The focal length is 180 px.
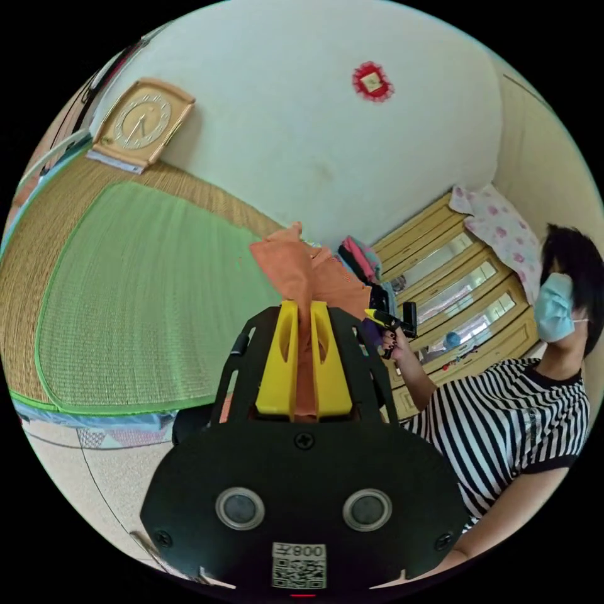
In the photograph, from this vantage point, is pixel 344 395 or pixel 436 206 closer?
pixel 344 395

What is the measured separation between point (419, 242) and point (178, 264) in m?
2.046

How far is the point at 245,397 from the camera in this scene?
6.4 cm

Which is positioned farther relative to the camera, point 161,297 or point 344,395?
point 161,297

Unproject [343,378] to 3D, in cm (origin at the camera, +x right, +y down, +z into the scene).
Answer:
(1.7, 3.1, 7.3)

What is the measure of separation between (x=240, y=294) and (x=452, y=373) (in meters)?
1.950

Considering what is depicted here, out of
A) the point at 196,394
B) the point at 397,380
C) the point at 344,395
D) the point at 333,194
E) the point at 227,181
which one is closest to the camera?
the point at 344,395

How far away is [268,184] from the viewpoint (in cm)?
91.1

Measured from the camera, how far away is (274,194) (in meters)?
0.986

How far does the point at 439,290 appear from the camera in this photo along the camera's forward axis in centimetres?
148.1

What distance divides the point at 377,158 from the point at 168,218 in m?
1.332

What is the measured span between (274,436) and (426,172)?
2.027 metres

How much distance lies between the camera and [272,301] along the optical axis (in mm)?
717

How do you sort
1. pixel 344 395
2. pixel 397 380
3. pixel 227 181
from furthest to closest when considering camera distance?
1. pixel 397 380
2. pixel 227 181
3. pixel 344 395

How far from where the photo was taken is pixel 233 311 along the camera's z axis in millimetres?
534

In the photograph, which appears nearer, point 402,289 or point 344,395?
point 344,395

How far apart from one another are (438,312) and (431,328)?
174 millimetres

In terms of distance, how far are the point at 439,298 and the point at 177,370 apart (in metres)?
2.028

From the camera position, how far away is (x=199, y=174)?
2.216ft

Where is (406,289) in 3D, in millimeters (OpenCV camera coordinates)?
(1057, -193, 1673)

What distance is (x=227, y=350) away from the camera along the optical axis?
1.458 feet

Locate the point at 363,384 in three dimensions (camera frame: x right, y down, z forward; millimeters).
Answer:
(25, 33, 70)

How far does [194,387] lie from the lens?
1.071 ft
